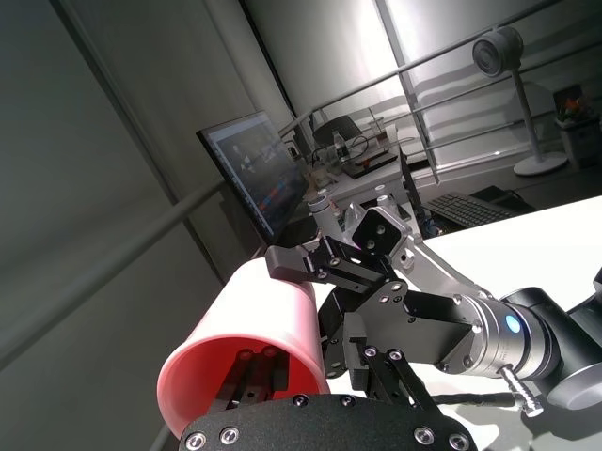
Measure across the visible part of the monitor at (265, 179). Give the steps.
True size ≈ 35.8 cm
Edges: (229, 121), (289, 217)
Apparent size = sqrt((289 - 229)^2 + (217 - 121)^2) = 113 px
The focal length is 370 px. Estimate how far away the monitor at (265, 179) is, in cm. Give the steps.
Distance from the camera = focal length * true size / apparent size = 370 * 35.8 / 113 = 117.2 cm
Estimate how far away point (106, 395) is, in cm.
85.9
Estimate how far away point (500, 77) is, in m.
2.64
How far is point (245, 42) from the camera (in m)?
2.80
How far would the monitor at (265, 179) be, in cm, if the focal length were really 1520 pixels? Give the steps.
Distance from the camera = focal length * true size / apparent size = 1520 * 35.8 / 113 = 481.6 cm
